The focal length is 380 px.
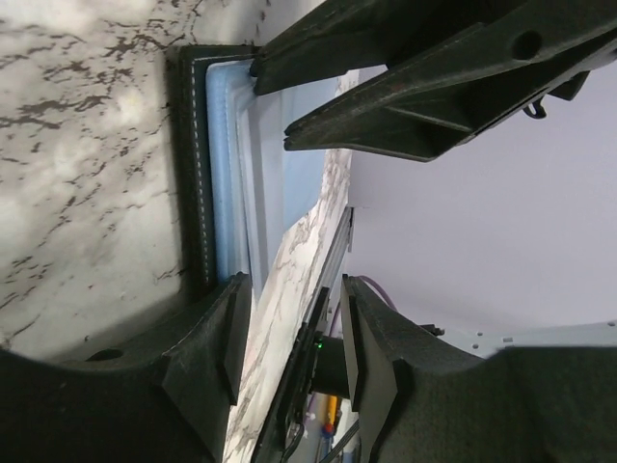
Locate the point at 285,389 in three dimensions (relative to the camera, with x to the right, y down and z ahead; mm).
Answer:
(-23, 138, 340)

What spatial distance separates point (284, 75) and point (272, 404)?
257 mm

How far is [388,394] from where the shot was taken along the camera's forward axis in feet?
0.235

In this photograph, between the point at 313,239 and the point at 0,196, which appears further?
the point at 313,239

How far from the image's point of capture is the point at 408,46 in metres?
0.171

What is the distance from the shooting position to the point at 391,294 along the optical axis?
2.391 feet

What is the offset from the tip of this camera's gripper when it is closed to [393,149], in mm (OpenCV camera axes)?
(42, -56, 12)

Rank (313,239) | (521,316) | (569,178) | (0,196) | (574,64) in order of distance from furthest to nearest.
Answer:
(521,316), (569,178), (313,239), (574,64), (0,196)

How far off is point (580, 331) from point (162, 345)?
15.01 inches

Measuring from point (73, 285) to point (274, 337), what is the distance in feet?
0.666

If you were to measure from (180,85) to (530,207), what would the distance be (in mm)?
605

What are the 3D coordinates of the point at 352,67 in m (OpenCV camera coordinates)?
(0.018, -0.075, 0.166)

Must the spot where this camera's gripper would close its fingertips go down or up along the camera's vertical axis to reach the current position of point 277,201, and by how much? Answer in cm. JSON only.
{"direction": "up", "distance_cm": 3.6}

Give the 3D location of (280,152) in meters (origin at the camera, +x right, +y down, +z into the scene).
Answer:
(-0.015, -0.039, 0.178)

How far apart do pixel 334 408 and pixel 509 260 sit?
18.53 inches

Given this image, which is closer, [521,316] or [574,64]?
[574,64]

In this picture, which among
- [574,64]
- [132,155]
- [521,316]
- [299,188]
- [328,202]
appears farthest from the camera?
[521,316]

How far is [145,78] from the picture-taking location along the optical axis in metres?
0.095

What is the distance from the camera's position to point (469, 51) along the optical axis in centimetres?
11.7

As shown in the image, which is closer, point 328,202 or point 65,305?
point 65,305

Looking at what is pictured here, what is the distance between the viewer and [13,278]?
68 mm

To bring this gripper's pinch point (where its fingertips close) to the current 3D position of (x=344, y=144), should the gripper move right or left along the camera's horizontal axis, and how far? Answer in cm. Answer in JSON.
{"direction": "right", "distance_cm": 1.9}

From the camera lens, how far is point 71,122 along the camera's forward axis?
0.248 feet

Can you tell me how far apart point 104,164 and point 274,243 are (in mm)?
110

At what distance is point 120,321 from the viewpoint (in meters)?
0.100

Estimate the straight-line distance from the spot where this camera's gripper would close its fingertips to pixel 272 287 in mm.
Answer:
103

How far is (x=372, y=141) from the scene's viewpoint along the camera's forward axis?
15.5 cm
